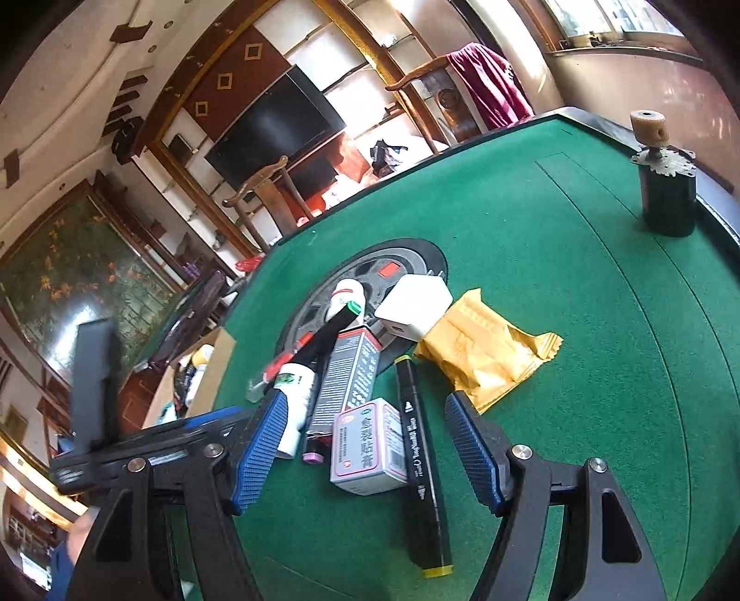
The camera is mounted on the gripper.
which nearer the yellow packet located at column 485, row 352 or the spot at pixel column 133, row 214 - The yellow packet located at column 485, row 352
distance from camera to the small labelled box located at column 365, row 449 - 0.138 metres
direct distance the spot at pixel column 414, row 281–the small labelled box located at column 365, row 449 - 0.144 metres
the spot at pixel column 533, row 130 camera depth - 0.371 metres
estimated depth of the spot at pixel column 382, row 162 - 1.733 metres
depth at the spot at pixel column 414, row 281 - 0.234 metres
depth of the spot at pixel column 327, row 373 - 0.213 metres
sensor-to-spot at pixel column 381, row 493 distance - 0.149 metres
